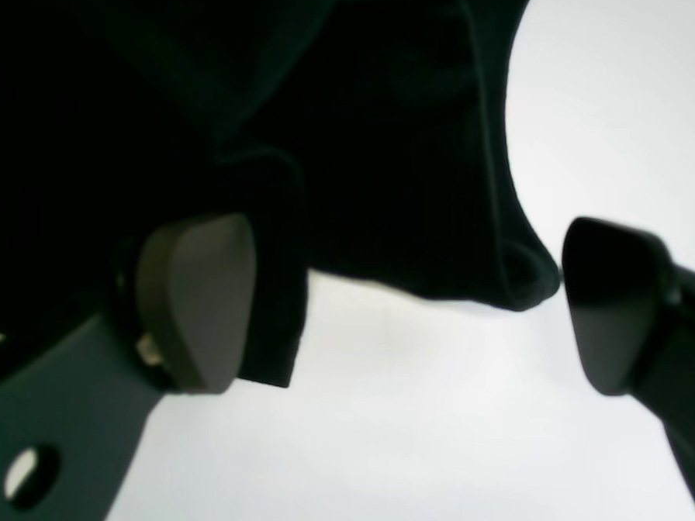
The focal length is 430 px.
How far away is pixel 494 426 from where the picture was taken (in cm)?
14.6

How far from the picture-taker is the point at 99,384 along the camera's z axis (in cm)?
6.6

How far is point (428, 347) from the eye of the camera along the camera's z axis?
15.1 cm

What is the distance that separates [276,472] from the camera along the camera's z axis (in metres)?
0.15

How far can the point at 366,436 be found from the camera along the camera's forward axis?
15.0cm

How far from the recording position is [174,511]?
0.500 ft

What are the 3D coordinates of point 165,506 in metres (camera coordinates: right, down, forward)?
(-0.061, 0.085, 0.153)

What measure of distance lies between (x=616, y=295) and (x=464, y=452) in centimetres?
10.0

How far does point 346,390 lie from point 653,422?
0.372 ft

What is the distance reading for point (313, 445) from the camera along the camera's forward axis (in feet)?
0.49

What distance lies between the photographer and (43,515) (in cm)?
5.7

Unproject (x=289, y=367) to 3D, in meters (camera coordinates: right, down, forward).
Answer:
(-0.020, 0.038, 0.155)

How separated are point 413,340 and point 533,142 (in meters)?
0.09

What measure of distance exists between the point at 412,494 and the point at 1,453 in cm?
12.7

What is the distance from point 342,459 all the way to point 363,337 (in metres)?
0.04

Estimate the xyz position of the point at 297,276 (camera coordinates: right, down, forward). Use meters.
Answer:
(-0.014, 0.005, 0.130)

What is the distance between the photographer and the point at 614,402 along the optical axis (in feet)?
0.47

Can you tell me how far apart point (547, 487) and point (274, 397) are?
0.337 feet
